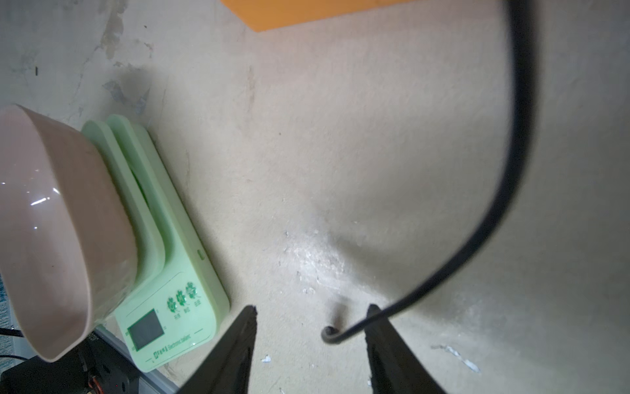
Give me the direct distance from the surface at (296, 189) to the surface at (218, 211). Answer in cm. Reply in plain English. Measured point to point, the surface at (296, 189) and the surface at (218, 211) are 7 cm apart.
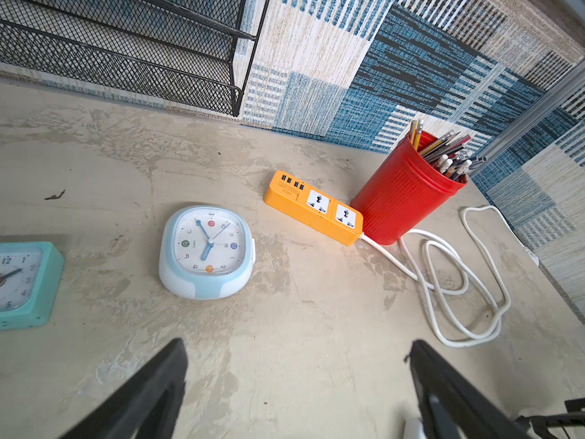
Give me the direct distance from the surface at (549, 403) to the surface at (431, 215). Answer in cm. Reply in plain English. Measured point to point, the surface at (549, 403) and the surface at (431, 215) are 32 cm apart.
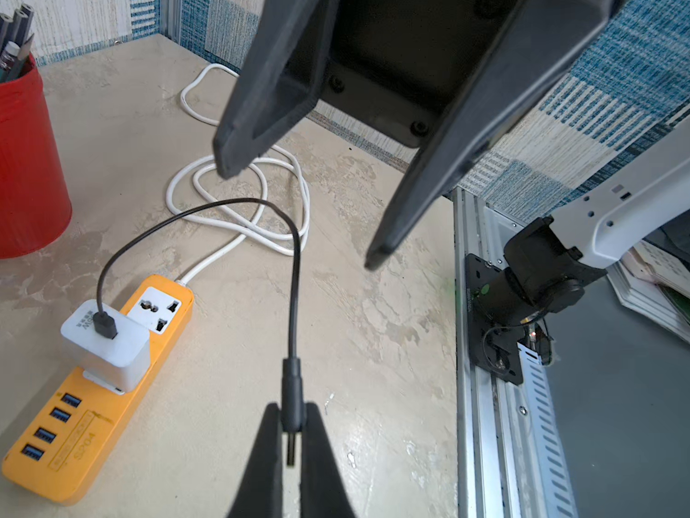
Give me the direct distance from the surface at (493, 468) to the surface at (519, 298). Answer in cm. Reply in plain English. Measured point to point, the surface at (493, 468) and the surface at (519, 298) are 19 cm apart.
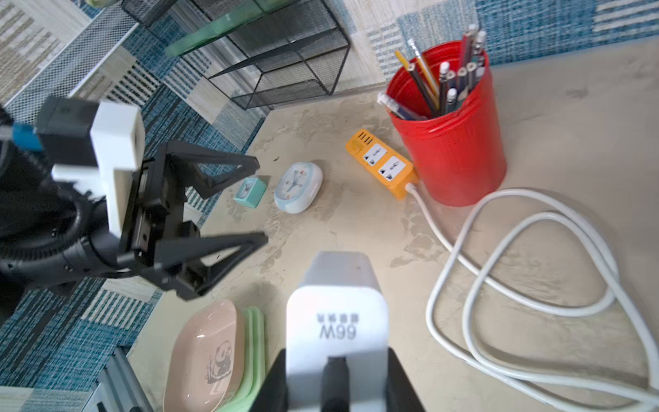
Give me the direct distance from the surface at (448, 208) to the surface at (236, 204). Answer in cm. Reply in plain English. Measured point to point, the surface at (448, 208) and the surface at (236, 204) are 52 cm apart.
